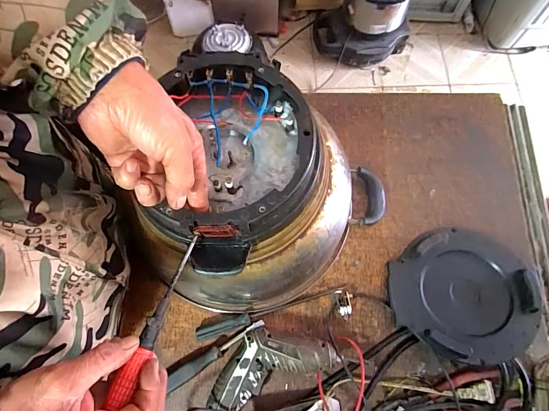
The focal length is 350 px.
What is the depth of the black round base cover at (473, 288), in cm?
48.7
